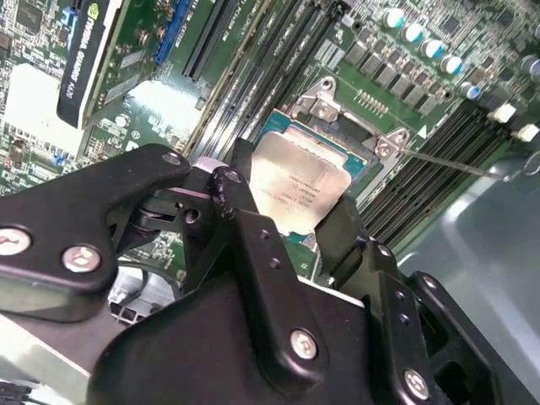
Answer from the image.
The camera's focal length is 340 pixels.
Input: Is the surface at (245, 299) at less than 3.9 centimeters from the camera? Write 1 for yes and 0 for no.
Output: 0
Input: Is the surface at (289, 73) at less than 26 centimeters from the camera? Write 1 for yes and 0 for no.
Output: 1
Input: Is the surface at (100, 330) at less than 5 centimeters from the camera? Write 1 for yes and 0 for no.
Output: 0
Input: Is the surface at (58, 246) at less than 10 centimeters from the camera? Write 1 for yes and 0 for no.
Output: 1
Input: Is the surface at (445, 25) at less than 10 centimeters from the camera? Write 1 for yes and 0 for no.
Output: 0
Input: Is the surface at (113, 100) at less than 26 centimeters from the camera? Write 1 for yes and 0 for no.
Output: 1
